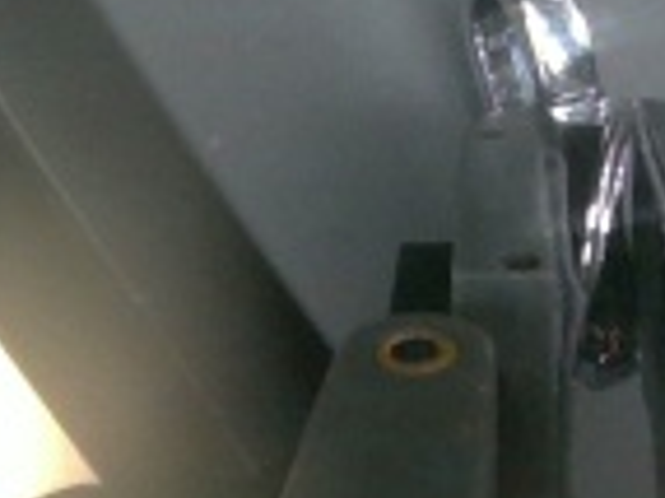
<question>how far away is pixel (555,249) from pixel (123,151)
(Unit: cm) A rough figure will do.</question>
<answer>About 6 centimeters.</answer>
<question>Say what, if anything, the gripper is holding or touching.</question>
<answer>Unclear from this view</answer>
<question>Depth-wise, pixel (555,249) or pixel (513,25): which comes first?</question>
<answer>Pretty sure it's pixel (555,249).</answer>
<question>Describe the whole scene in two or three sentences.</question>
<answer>A blurry close-up shows a grey surface with a wide, dark olive-grey band running diagonally down the left side. Grey mechanical parts rise from the bottom, one with a rounded end and a hole. Shiny silvery, reflective material is at the upper right, and a bright cream patch is in the lower left corner.</answer>
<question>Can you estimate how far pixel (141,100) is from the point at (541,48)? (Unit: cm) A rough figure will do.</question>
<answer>About 5 centimeters, straight-line.</answer>
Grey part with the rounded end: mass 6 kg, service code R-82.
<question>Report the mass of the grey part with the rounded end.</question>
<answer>6 kg</answer>
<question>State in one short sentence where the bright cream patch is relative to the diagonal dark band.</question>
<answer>The bright cream patch is below and to the left of the diagonal dark band.</answer>
